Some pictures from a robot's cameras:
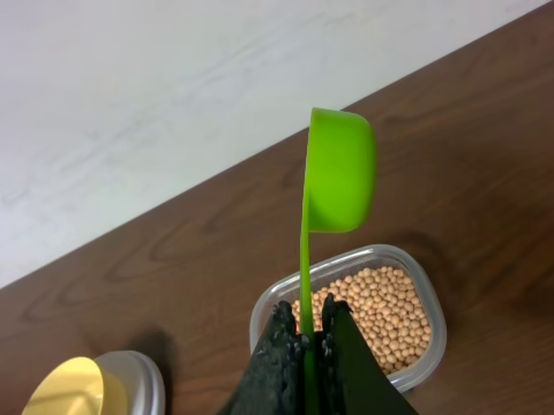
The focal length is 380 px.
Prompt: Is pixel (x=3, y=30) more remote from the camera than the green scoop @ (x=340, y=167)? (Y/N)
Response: Y.

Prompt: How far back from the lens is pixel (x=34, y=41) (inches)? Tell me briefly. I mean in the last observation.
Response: The camera sees pixel (x=34, y=41) at a depth of 18.4 in.

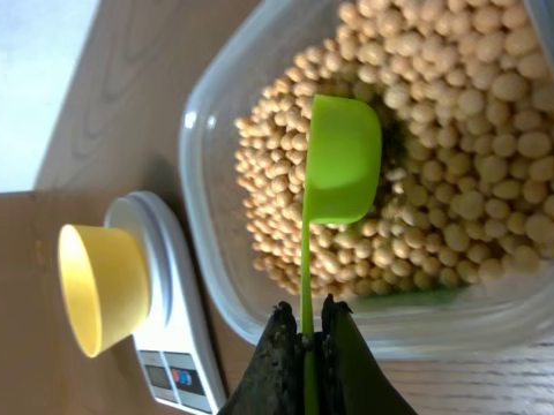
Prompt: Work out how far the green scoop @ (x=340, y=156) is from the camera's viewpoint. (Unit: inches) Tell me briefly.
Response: The green scoop @ (x=340, y=156) is at a depth of 4.6 in.

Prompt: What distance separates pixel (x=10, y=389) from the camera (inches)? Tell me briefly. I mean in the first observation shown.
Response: The z-distance from the camera to pixel (x=10, y=389) is 23.2 in.

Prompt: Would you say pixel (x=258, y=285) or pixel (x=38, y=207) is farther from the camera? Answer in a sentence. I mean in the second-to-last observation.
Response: Between pixel (x=258, y=285) and pixel (x=38, y=207), the greater distance from the camera belongs to pixel (x=38, y=207).

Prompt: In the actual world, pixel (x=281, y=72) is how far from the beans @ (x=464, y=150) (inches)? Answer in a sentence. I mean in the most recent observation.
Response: The 3D distance between pixel (x=281, y=72) and the beans @ (x=464, y=150) comes to 3.1 in.

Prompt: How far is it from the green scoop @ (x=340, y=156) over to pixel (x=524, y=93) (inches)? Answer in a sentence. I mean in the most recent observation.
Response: Taking depth into account, the green scoop @ (x=340, y=156) and pixel (x=524, y=93) are 2.0 in apart.

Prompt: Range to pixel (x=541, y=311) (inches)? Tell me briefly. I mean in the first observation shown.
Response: From the lens, pixel (x=541, y=311) is about 11.6 in away.

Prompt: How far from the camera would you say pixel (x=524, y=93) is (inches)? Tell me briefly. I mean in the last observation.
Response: Pixel (x=524, y=93) sits 3.4 in from the camera.

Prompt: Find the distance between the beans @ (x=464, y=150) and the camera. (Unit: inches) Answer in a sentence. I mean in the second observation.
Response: From where the picture was taken, the beans @ (x=464, y=150) are about 4.0 in away.

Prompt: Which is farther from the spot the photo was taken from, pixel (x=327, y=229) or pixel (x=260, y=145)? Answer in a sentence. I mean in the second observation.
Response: Measured from the camera, the farther of pixel (x=327, y=229) and pixel (x=260, y=145) is pixel (x=260, y=145).

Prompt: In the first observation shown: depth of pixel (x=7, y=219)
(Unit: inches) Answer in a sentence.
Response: Seen from the camera, pixel (x=7, y=219) lies at a depth of 25.7 in.

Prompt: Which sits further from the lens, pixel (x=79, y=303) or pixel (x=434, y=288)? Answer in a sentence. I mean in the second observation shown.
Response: Of pixel (x=434, y=288) and pixel (x=79, y=303), the more distant from the viewpoint is pixel (x=79, y=303).

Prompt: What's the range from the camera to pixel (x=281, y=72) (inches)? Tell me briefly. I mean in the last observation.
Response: By my estimate, pixel (x=281, y=72) is 5.9 in from the camera.

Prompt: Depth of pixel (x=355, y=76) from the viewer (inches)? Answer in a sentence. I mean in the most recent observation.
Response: From where the picture was taken, pixel (x=355, y=76) is about 5.0 in away.

